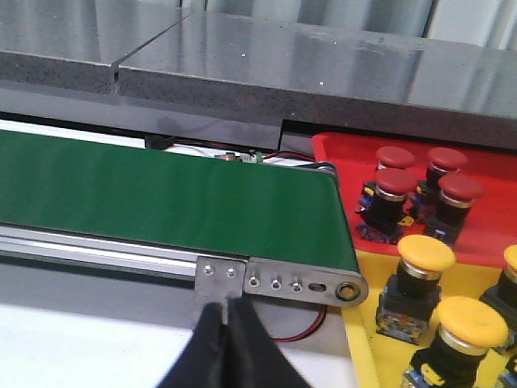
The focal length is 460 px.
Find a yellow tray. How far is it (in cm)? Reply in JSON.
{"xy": [381, 357], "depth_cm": 33.1}
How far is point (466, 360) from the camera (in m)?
0.273
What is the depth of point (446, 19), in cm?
103.4
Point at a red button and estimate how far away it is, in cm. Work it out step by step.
Position in the image: (395, 181)
Opposite edges: (376, 181), (416, 181)
Span in pixels = 416 − 376 = 40 px
Physical span ≈ 3.4 cm
Depth = focal length × physical span / span in pixels = 460 × 3.4 / 40 = 39.1 cm
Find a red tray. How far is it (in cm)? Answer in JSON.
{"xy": [495, 218], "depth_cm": 51.0}
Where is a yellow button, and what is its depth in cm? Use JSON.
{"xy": [471, 320], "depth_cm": 27.2}
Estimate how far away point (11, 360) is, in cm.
29.9
